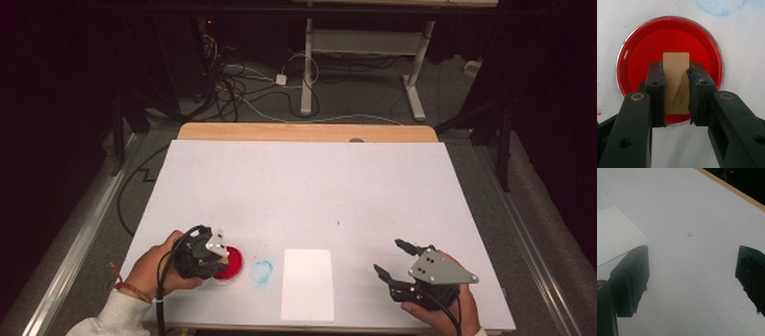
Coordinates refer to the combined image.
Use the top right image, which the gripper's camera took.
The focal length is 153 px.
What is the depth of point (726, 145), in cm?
6.7
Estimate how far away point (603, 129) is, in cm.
6.7
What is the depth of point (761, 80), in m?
0.117
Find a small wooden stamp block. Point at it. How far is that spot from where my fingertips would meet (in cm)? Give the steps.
Where the fingertips would meet: at (673, 77), depth ≈ 10.8 cm
Small wooden stamp block: at (676, 82), depth ≈ 9.5 cm
Forward = object depth − fingertip depth = 9.5 − 10.8 = -1.3 cm
Right of the fingertips ≈ 0.2 cm
Down from the fingertips ≈ 0.3 cm
Straight-line distance = √(forward² + right² + down²) = √((-1.3)² + 0.2² + 0.3²) = 1.3 cm
